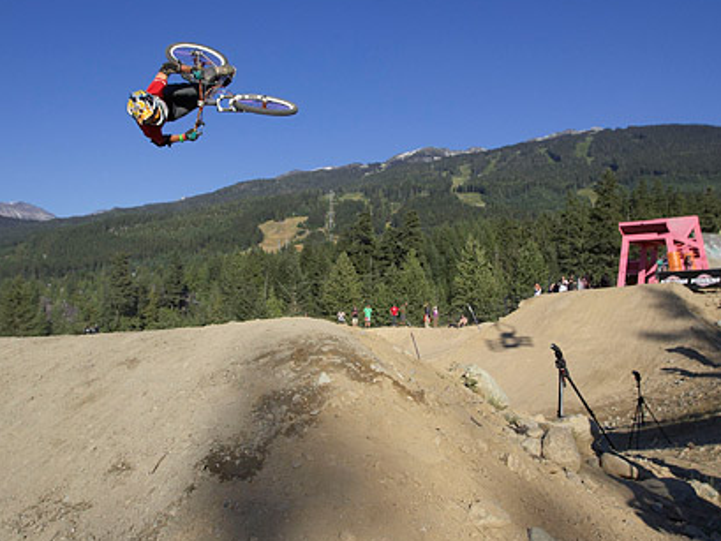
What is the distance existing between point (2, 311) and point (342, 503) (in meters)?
82.9

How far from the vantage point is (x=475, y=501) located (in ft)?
19.8

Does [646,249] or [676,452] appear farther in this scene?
[646,249]

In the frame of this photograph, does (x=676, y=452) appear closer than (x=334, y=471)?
No

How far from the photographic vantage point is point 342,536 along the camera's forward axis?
17.5 feet

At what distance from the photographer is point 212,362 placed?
369 inches

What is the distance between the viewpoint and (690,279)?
3058cm

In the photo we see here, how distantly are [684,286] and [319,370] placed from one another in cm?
2691

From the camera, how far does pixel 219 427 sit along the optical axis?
738 centimetres

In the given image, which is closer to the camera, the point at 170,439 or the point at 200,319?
the point at 170,439

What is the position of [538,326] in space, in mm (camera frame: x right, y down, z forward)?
(9524, 2995, 31196)

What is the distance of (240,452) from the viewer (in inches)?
267

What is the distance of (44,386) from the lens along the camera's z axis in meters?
10.7

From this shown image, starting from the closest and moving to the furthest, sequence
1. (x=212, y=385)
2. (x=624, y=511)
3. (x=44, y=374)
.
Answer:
(x=624, y=511) → (x=212, y=385) → (x=44, y=374)

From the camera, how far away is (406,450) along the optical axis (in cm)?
665

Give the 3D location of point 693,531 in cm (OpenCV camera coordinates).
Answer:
(368, 288, 659)

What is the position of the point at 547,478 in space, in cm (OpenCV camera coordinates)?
(224, 249, 709)

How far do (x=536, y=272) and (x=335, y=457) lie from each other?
67002 millimetres

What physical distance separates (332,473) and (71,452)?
14.0 feet

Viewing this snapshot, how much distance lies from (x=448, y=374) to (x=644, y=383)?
12313mm

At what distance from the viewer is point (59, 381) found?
1073 centimetres

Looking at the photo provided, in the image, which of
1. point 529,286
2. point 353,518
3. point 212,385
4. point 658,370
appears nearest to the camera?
point 353,518

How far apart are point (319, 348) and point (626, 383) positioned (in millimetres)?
17174
